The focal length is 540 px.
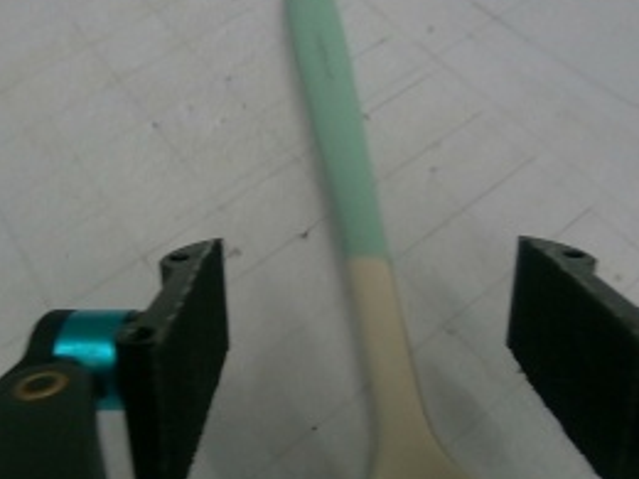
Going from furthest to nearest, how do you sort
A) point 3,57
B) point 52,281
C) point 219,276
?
point 3,57 → point 52,281 → point 219,276

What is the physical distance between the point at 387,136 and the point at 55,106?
9.8 cm

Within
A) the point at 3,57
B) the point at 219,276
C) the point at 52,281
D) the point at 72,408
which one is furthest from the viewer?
the point at 3,57

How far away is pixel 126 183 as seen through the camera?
143 millimetres

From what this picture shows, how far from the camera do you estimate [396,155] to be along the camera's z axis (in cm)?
14.3

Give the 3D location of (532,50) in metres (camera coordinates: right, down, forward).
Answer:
(0.063, -0.056, 0.160)

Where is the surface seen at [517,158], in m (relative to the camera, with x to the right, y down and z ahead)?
(0.052, -0.021, 0.141)

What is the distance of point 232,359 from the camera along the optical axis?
0.388 feet

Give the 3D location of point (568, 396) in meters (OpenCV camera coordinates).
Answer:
(0.036, 0.023, 0.076)

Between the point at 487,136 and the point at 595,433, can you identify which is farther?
the point at 487,136

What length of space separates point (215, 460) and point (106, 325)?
0.151 feet

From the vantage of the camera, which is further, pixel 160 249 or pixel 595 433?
pixel 160 249

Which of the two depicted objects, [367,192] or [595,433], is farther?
[367,192]

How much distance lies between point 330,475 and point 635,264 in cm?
8.5

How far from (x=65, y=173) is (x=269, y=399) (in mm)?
85

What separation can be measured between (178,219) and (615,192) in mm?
111

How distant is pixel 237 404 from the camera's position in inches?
4.47

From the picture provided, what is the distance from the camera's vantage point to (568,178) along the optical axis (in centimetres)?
13.7

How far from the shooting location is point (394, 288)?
0.408 ft

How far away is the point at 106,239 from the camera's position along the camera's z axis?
13.5 cm

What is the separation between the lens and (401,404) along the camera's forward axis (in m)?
0.111

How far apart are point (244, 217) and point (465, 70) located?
78 mm

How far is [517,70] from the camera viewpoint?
15.6cm
